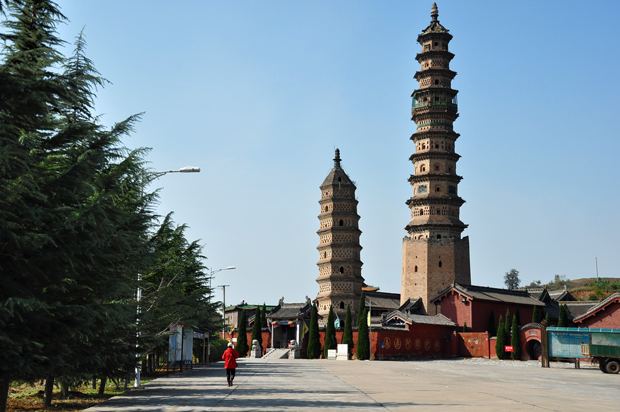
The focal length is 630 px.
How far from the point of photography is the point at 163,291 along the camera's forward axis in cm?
2144

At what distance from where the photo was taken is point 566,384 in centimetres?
2566

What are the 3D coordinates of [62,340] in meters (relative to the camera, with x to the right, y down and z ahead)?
(-4.96, 2.70, 12.65)

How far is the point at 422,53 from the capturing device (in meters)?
78.5

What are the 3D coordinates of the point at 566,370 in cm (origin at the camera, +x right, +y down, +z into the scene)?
(1633, 1045, 4019)

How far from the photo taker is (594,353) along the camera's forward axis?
3709cm

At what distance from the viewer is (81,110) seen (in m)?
15.3

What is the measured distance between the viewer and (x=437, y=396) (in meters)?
18.4

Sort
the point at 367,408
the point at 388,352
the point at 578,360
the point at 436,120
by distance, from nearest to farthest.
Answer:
the point at 367,408, the point at 578,360, the point at 388,352, the point at 436,120

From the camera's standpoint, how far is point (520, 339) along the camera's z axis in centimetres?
5800

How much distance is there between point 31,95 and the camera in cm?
1269

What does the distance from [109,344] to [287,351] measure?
1985 inches

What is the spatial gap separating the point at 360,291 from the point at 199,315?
45437 millimetres

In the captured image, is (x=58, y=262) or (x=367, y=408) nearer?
(x=58, y=262)

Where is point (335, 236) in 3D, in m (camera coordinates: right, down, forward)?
(3.22, 3.80, 78.75)

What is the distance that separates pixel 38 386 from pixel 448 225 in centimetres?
5612

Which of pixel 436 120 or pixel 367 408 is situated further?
pixel 436 120

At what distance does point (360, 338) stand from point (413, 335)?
6.35 m

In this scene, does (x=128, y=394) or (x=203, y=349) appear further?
(x=203, y=349)

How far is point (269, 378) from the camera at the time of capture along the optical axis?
27.1 metres

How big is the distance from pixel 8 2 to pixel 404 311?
58.4m

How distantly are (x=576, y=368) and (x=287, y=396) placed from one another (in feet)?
100

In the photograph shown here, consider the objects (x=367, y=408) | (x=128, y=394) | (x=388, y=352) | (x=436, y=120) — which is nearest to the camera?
(x=367, y=408)
